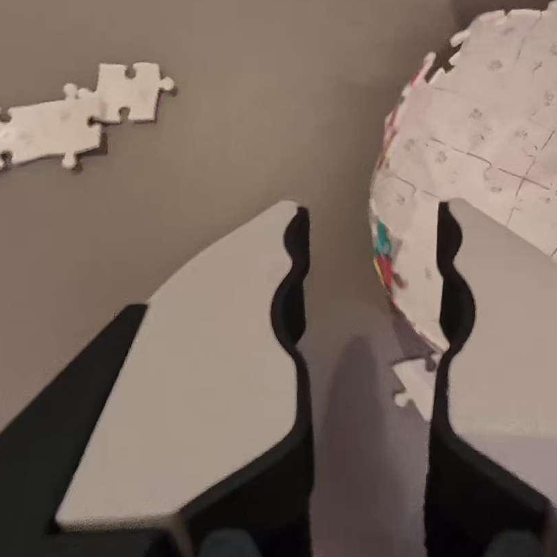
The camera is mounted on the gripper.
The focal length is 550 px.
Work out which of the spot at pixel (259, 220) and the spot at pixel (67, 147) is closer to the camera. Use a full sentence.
Comparing the spot at pixel (259, 220) and the spot at pixel (67, 147), the smaller distance from the camera belongs to the spot at pixel (259, 220).
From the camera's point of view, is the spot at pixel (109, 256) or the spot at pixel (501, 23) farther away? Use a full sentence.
Of the spot at pixel (501, 23) and the spot at pixel (109, 256), the more remote from the camera is the spot at pixel (109, 256).
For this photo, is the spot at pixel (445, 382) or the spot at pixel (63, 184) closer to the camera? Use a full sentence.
Comparing the spot at pixel (445, 382) and the spot at pixel (63, 184), the smaller distance from the camera belongs to the spot at pixel (445, 382).
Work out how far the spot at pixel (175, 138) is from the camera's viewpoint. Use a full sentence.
Along the camera's viewing axis, the spot at pixel (175, 138) is 262 mm out.
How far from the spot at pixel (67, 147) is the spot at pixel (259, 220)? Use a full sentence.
The 3D distance between the spot at pixel (259, 220) and the spot at pixel (67, 147) comes to 176 mm.
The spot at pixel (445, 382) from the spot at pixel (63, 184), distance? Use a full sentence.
The distance of the spot at pixel (445, 382) from the spot at pixel (63, 184) is about 230 mm.
